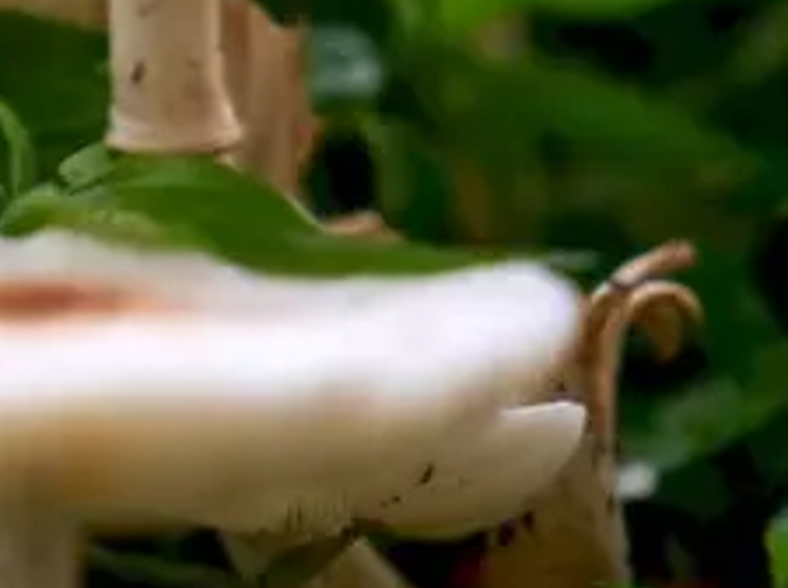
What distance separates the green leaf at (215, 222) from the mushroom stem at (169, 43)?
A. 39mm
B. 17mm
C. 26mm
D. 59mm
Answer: A
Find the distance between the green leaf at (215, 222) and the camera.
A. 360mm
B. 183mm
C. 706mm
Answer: A
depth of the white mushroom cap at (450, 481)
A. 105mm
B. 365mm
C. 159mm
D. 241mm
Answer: B
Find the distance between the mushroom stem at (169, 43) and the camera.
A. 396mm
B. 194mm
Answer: A
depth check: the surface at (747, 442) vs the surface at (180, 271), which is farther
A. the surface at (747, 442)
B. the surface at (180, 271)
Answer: A
